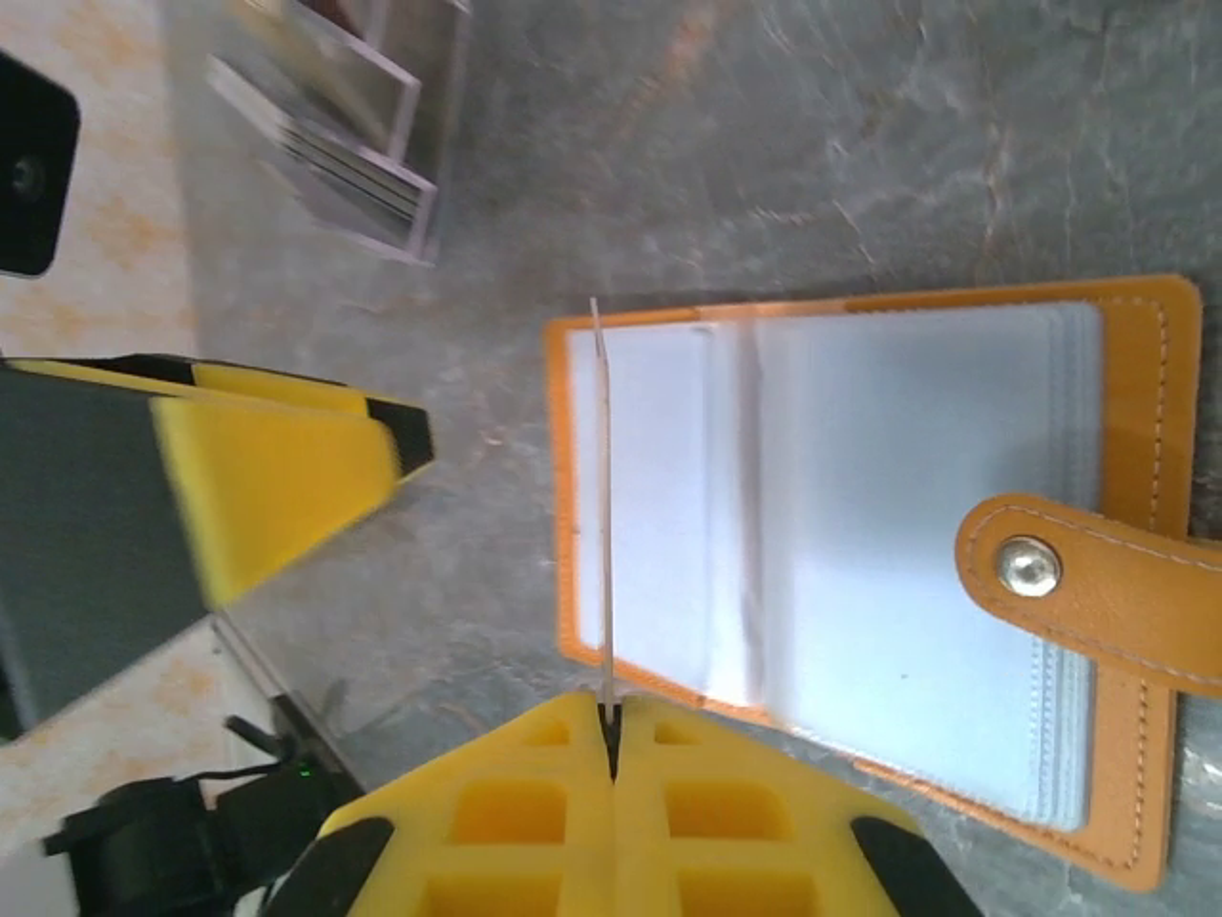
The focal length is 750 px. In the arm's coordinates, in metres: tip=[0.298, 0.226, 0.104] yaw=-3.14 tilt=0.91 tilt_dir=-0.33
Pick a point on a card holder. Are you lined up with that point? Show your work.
Card holder: at (1148, 316)
Spot straight below the gripper: (936, 588)
Offset right in the image ≈ 0.028 m
Offset up in the image ≈ 0.051 m
Image right, in the arm's axes = (cos(yaw), sin(yaw)) = (cos(-3.14), sin(-3.14)) = (-1.000, -0.002)
Image up, in the arm's axes = (-sin(yaw), cos(yaw)) = (0.002, -1.000)
Move = offset right · image right + offset up · image up = 0.028 · (-1.000, -0.002) + 0.051 · (0.002, -1.000) = (-0.028, -0.051) m
New position = tip + move = (0.298, 0.226) + (-0.028, -0.051) = (0.270, 0.175) m
Length of the move = √((-0.028)² + (-0.051)²) = 0.058 m
Lined up (within 0.02 m)? 0.058 ≥ 0.02, so no
